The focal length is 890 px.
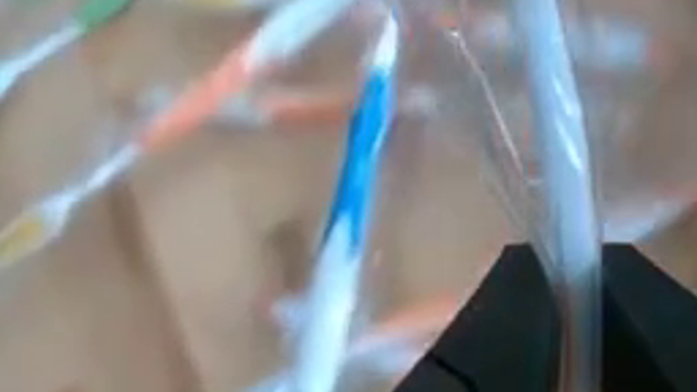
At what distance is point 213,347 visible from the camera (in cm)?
31.7

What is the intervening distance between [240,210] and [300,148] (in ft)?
0.101

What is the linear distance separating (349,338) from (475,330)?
212 mm

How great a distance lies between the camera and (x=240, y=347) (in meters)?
0.312

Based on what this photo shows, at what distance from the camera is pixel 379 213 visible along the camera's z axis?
29.5 cm

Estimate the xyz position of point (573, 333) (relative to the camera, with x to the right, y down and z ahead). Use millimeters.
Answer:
(24, 15, 93)

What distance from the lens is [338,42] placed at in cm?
30.3

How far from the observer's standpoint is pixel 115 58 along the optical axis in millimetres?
351

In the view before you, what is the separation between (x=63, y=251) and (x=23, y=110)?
0.201 ft

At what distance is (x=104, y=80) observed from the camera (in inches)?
13.87

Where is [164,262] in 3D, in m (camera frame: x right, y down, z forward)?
(-0.063, 0.023, 0.330)

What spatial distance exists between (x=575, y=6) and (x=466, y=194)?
0.071 metres

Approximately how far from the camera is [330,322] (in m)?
0.272

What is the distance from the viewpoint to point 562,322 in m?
0.087

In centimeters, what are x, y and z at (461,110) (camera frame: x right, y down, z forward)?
(3.7, -2.8, 28.5)

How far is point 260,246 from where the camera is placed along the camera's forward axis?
31.4 cm
